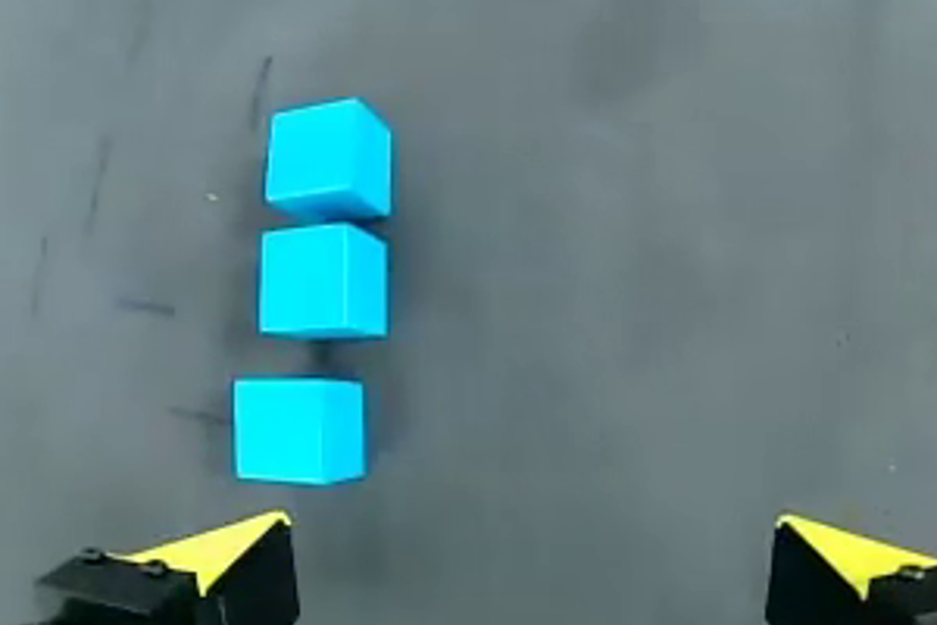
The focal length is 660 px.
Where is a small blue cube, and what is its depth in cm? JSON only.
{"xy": [323, 289], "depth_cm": 18.0}
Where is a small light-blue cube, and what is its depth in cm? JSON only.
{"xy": [329, 148], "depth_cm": 18.8}
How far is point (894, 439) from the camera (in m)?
0.173
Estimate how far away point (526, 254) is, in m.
0.202
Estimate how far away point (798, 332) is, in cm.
18.4
